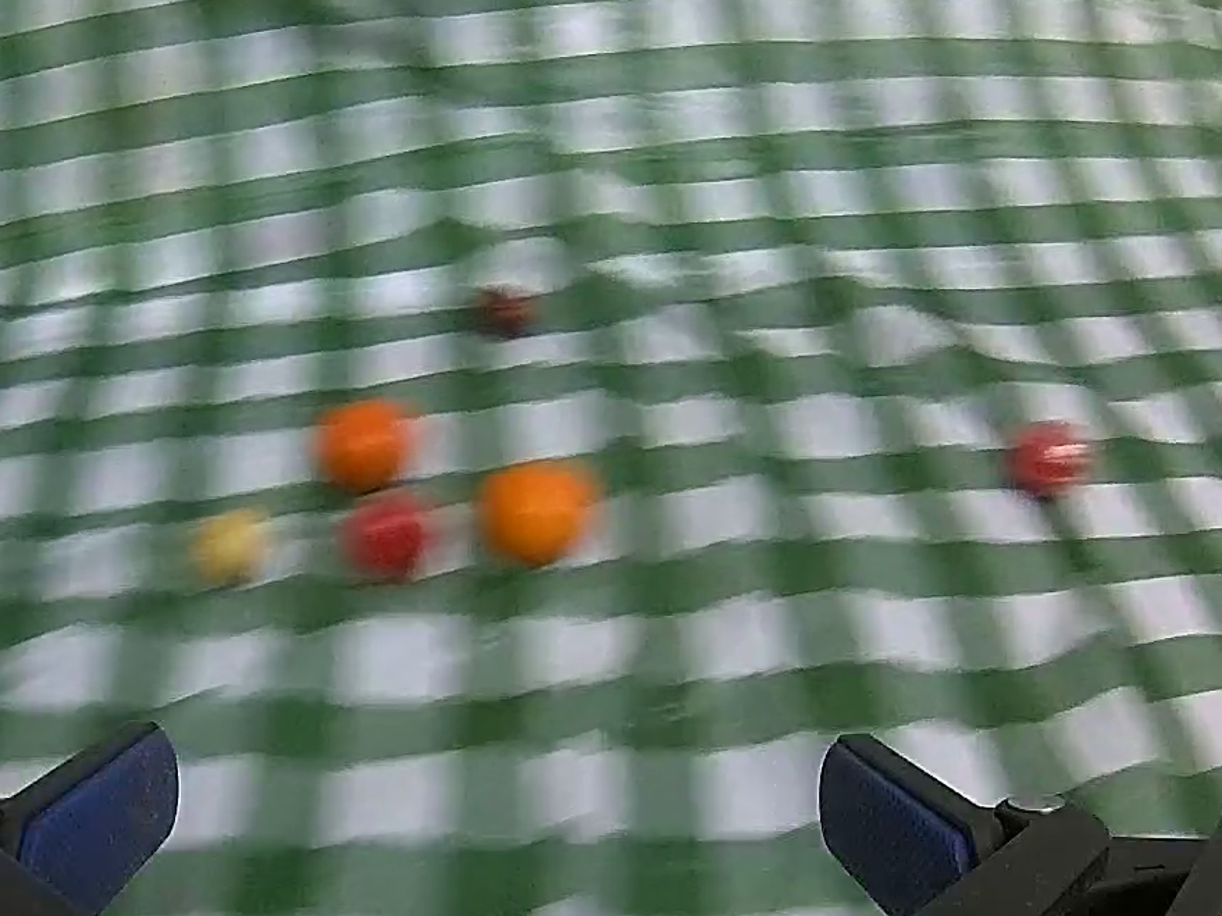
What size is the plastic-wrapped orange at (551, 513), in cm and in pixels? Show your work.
True size ~ 3.9 cm
Edge pixels: (478, 513), (591, 513)
Size in pixels = 591 - 478 = 113 px
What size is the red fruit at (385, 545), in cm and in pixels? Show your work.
True size ~ 3.0 cm
Edge pixels: (385, 492), (385, 578)
Size in pixels = 578 - 492 = 86 px
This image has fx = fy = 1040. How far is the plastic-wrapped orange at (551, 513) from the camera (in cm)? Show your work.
Distance from the camera = focal length * true size / size in pixels = 1040 * 3.9 / 113 = 35.9 cm
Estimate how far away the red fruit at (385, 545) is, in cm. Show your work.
Distance from the camera = focal length * true size / size in pixels = 1040 * 3.0 / 86 = 36.3 cm
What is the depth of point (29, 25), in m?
0.52
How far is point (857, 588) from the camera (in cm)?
34.5
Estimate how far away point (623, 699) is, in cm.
31.7
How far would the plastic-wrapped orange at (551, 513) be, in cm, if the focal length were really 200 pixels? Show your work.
Distance from the camera = focal length * true size / size in pixels = 200 * 3.9 / 113 = 6.9 cm
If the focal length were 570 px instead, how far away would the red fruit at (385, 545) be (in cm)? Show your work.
Distance from the camera = focal length * true size / size in pixels = 570 * 3.0 / 86 = 19.9 cm
